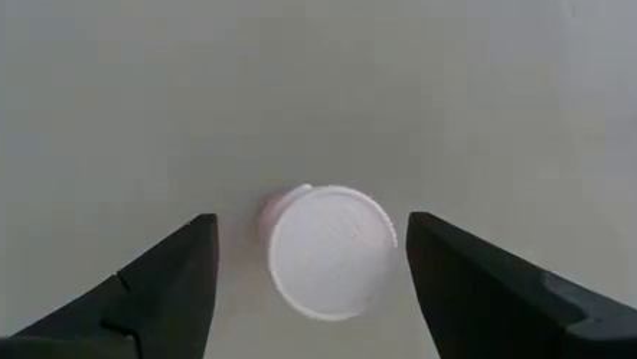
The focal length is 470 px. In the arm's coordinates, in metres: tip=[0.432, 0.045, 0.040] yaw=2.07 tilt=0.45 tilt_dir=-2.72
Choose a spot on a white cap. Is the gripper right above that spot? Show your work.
White cap: at (329, 253)
Spot straight below the gripper: (324, 237)
Offset right in the image ≈ -0.002 m
Offset up in the image ≈ -0.001 m
Image right, in the arm's axes = (cos(yaw), sin(yaw)) = (cos(2.07), sin(2.07)) = (-0.479, 0.878)
Image up, in the arm's axes = (-sin(yaw), cos(yaw)) = (-0.878, -0.479)
Move = offset right · image right + offset up · image up = -0.002 · (-0.479, 0.878) + (-0.001) · (-0.878, -0.479) = (0.002, -0.001) m
Goal = tip + move = (0.432, 0.045) + (0.002, -0.001) = (0.434, 0.044) m
Length of the move = √(0.002² + (-0.001)²) = 0.002 m
Lined up (within 0.02 m)? 0.002 < 0.02, so yes
